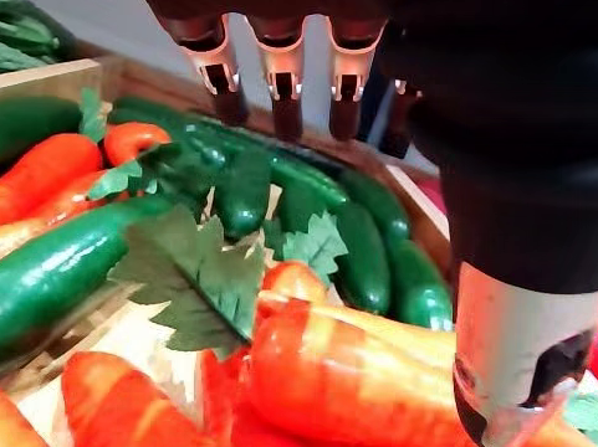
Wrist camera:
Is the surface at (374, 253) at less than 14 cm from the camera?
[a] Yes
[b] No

b

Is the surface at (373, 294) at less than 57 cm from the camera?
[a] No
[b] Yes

b

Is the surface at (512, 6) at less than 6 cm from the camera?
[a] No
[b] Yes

b

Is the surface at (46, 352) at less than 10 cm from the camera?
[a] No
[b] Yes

a

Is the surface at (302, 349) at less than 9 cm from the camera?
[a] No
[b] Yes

a

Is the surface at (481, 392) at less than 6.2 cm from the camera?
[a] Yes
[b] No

b

